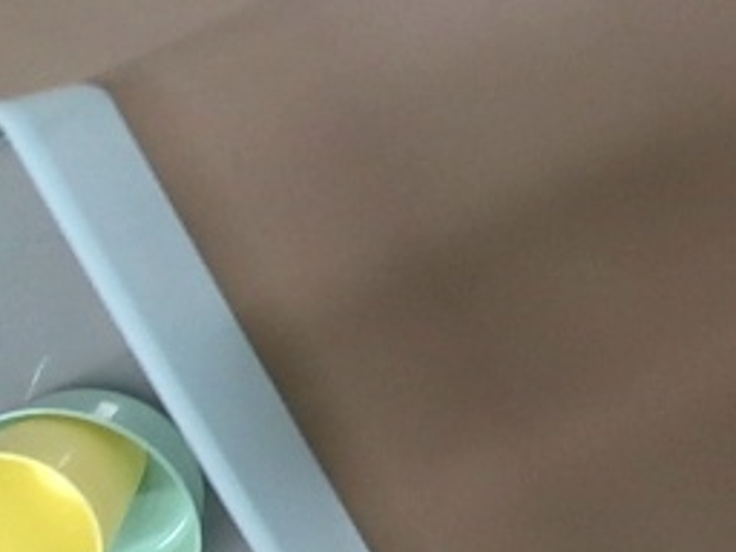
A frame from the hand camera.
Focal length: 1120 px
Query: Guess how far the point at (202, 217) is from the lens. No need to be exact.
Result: Its depth is about 0.52 m.
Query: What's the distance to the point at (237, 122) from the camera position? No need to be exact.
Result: About 0.50 m.
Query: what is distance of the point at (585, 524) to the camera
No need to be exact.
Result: Around 0.55 m.
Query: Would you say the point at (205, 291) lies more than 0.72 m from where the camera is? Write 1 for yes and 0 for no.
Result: 0
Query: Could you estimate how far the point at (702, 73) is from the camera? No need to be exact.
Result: Around 0.46 m.
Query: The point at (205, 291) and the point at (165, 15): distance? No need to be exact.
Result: About 0.12 m apart.
